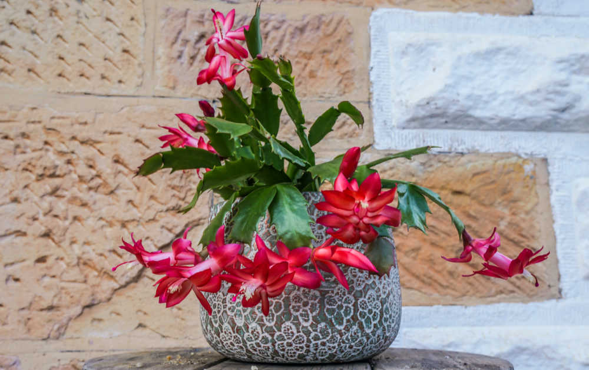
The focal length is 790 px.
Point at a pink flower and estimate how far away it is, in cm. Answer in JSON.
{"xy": [497, 258], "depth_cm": 55.2}
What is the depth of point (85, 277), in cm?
76.1
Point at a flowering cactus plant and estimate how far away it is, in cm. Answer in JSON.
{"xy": [281, 190], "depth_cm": 53.7}
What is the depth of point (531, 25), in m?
0.86
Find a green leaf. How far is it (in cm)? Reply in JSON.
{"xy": [402, 155], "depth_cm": 57.7}
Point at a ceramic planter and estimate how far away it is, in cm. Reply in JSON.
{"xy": [308, 313], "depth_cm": 54.5}
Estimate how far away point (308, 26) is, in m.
0.85
